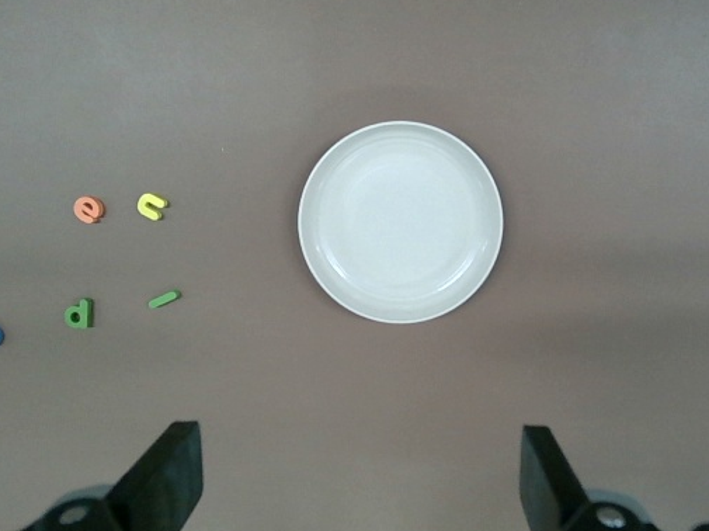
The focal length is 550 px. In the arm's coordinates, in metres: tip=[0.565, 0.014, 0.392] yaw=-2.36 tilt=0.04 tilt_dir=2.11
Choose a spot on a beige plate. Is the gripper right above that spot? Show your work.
Beige plate: at (399, 222)
Going straight down, the gripper lands at: (391, 237)
Error right in the picture: about 0.007 m
Error up in the picture: about 0.016 m
Picture right, in the arm's axes = (cos(yaw), sin(yaw)) = (cos(-2.36), sin(-2.36)) = (-0.710, -0.704)
Picture up, in the arm's axes = (-sin(yaw), cos(yaw)) = (0.704, -0.710)
Move = error right * picture right + error up * picture up = 0.007 * (-0.710, -0.704) + 0.016 * (0.704, -0.710) = (0.006, -0.016) m
Target = tip + move = (0.565, 0.014) + (0.006, -0.016) = (0.571, -0.002) m
Length of the move = sqrt(0.006^2 + (-0.016)^2) = 0.017 m
Lined up (within 0.02 m)? 0.017 < 0.02, so yes
